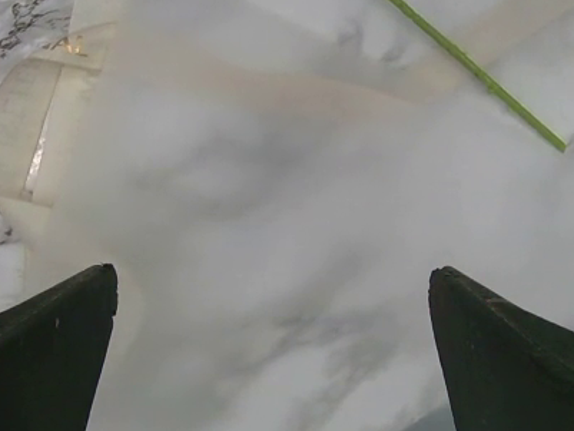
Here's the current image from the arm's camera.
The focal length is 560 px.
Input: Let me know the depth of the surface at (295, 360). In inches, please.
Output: 12.8 in.
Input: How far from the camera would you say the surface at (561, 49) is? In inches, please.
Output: 12.7 in.
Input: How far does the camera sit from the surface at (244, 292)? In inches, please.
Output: 12.4 in.
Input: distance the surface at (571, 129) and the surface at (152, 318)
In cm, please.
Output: 26.9 cm.
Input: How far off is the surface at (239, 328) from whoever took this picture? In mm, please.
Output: 317 mm.
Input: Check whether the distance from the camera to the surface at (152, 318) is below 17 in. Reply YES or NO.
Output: YES.
